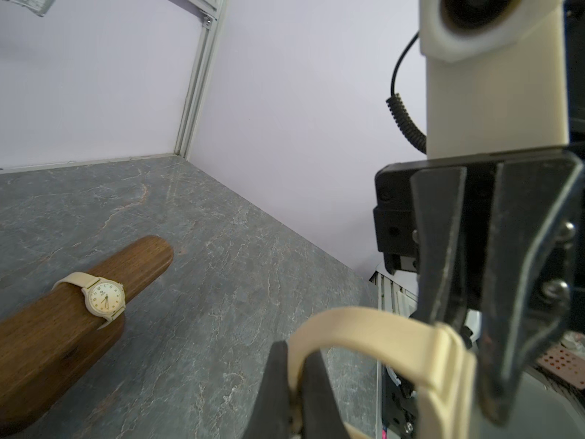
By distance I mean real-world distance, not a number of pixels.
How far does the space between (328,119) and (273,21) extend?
28.3cm

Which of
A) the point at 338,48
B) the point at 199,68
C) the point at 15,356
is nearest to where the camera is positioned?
the point at 15,356

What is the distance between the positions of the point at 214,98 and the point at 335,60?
14.79 inches

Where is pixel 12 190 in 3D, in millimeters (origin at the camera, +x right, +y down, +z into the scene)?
(-452, -43, 386)

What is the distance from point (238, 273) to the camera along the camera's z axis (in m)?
0.473

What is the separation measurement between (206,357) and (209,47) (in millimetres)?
752

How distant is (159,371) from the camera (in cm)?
28.5

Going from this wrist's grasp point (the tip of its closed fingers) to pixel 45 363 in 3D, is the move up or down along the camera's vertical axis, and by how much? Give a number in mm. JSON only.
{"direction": "down", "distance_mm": 54}

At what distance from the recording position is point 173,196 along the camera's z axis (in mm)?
578

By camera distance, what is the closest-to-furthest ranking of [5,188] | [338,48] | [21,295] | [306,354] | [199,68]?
1. [306,354]
2. [21,295]
3. [5,188]
4. [338,48]
5. [199,68]

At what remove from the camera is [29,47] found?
0.396 meters

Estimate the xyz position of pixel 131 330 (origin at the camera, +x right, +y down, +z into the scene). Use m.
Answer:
(-0.202, 0.130, 0.305)

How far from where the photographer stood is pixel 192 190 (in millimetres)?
640

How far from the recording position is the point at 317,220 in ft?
2.360

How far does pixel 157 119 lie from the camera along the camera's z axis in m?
0.689

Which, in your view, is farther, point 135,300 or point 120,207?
point 120,207

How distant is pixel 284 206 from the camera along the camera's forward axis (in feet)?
2.430

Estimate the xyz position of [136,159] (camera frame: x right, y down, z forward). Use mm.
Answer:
(-416, -150, 645)

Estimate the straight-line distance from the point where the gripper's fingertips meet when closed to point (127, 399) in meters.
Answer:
0.262

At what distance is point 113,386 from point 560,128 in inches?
14.84

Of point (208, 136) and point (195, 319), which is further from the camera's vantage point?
point (208, 136)

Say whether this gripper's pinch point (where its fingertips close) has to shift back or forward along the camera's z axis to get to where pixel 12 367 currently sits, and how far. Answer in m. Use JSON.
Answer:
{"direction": "forward", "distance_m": 0.077}

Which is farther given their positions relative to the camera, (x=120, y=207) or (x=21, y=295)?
(x=120, y=207)

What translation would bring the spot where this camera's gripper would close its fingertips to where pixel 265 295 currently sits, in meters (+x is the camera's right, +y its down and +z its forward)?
(-0.048, 0.083, 0.363)

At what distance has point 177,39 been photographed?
0.633 m

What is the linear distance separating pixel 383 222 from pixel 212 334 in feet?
1.040

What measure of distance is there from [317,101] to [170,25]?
403mm
